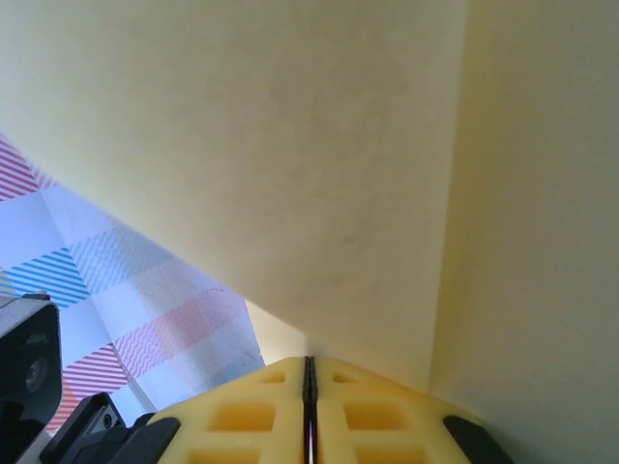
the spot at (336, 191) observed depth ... 6.5 centimetres
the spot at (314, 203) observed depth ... 7.0 centimetres
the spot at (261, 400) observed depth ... 7.0 centimetres
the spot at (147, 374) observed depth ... 58.1 centimetres
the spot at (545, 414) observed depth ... 5.2 centimetres
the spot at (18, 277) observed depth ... 51.7 centimetres
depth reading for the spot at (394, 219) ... 5.8 centimetres
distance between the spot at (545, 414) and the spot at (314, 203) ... 4.7 centimetres
